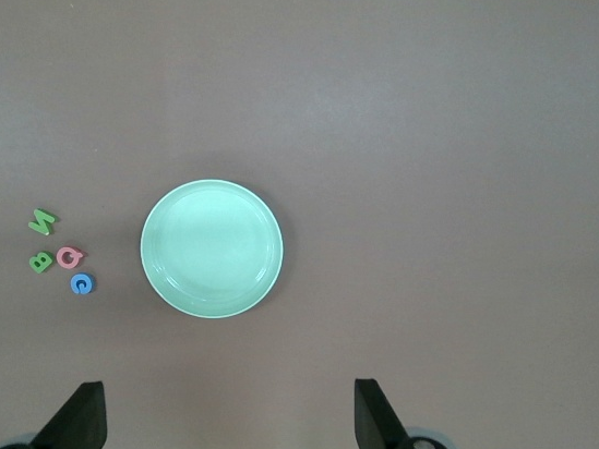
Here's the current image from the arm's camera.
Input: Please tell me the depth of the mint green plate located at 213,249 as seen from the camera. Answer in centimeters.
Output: 61.2
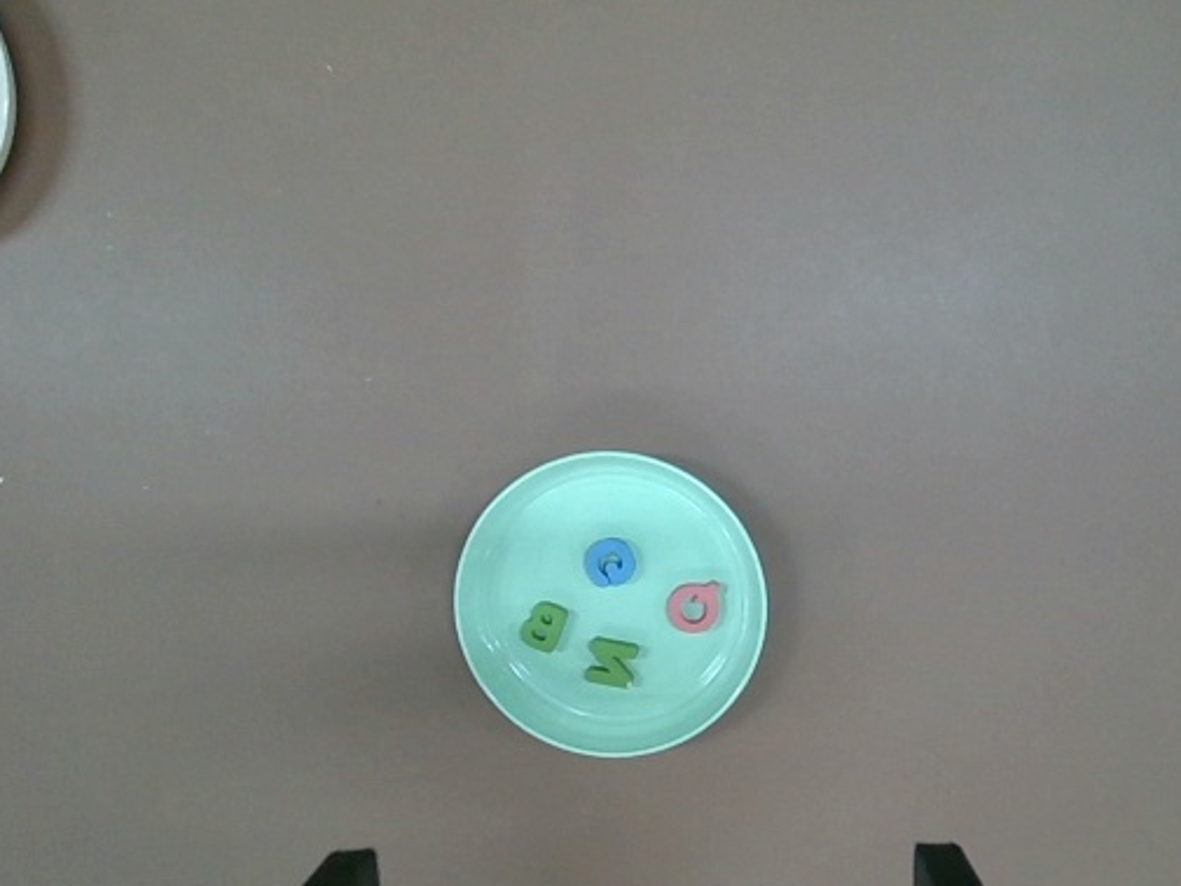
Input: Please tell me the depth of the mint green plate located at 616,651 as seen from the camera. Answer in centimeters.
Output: 59.6
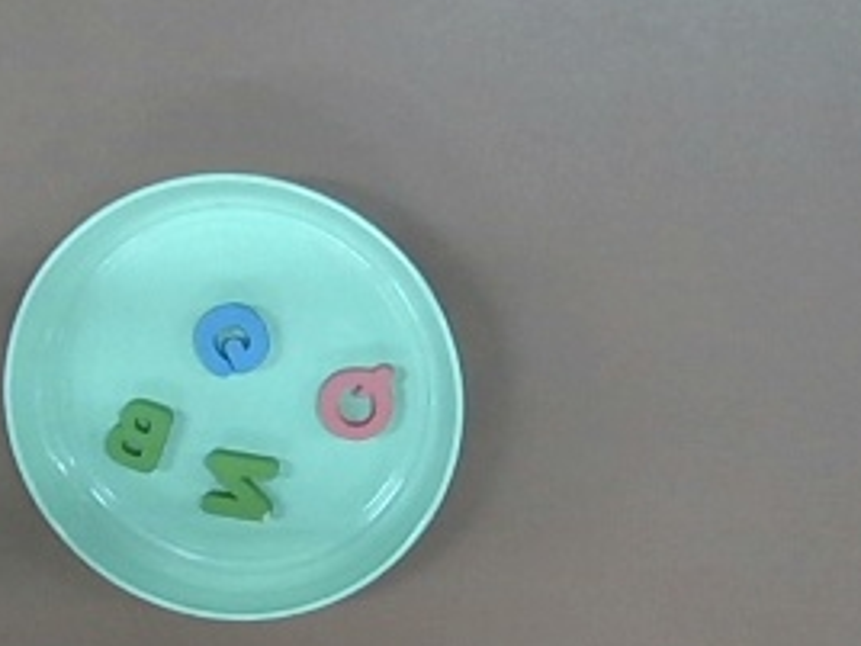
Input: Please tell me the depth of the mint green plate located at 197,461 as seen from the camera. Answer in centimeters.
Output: 56.6
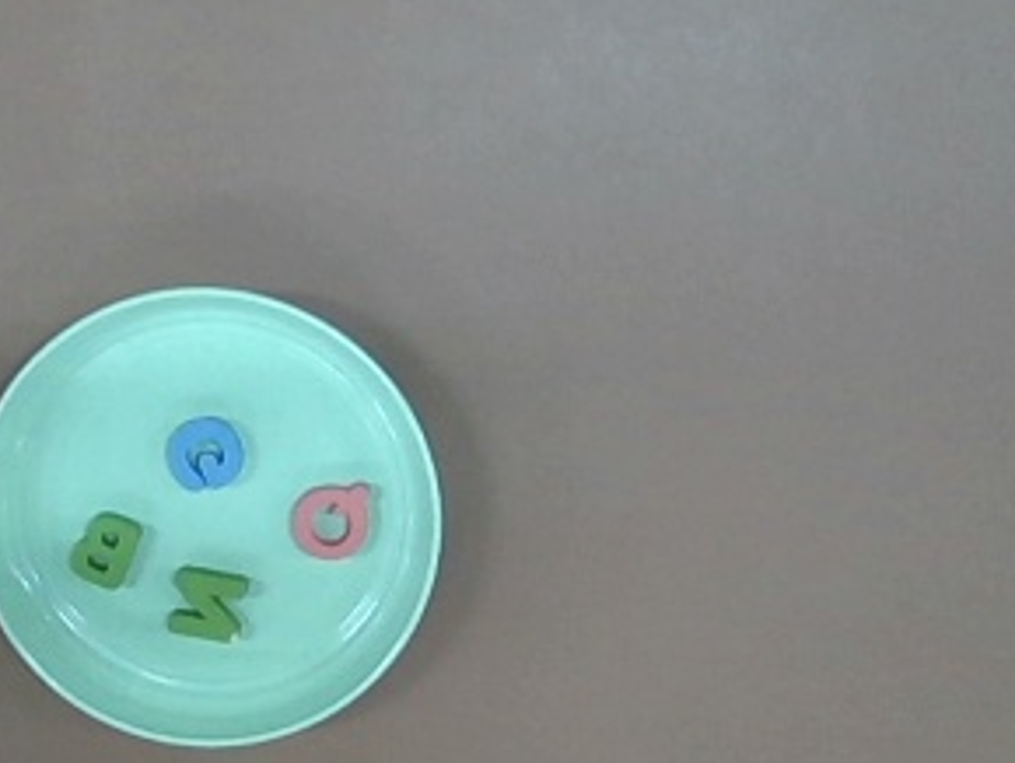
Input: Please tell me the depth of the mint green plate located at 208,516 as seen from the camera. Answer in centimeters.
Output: 59.2
